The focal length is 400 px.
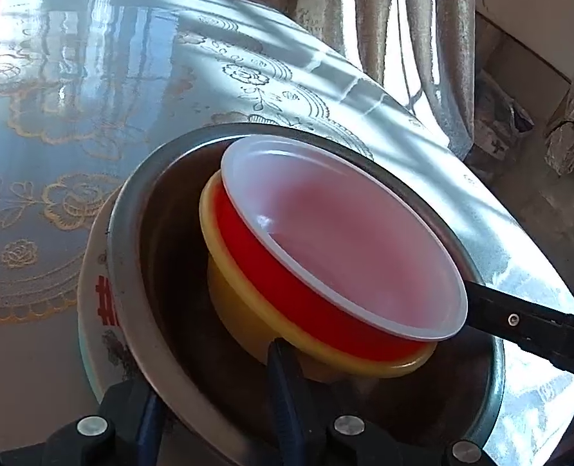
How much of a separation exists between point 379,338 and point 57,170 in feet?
0.753

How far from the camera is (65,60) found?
341mm

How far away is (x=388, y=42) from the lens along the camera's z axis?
99.8 centimetres

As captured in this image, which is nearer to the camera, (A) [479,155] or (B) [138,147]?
(B) [138,147]

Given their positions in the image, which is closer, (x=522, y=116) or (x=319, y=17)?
(x=319, y=17)

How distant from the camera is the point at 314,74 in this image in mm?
536

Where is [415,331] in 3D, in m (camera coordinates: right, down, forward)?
(0.041, 0.031, 0.118)

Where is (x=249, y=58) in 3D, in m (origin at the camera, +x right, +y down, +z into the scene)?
(-0.043, -0.234, 0.493)

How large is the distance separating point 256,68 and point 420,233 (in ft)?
1.210

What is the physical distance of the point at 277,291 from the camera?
0.113 m

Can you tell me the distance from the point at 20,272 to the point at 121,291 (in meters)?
0.114

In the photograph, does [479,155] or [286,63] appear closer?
[286,63]

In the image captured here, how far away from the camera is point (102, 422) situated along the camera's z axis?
0.070 metres

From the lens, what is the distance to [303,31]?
716 mm

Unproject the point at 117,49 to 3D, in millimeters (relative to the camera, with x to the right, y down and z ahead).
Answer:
(-189, -219, 395)

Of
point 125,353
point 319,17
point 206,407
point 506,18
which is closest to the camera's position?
point 206,407

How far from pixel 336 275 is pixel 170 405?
0.114 metres

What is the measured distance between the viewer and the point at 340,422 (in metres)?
0.079

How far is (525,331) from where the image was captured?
0.134 m

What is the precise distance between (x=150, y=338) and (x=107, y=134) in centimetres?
23.1

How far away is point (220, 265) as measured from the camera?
0.389ft

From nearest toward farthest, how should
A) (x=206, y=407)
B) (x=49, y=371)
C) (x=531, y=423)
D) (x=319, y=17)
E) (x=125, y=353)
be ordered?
(x=206, y=407), (x=125, y=353), (x=49, y=371), (x=531, y=423), (x=319, y=17)

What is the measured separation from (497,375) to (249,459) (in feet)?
0.402
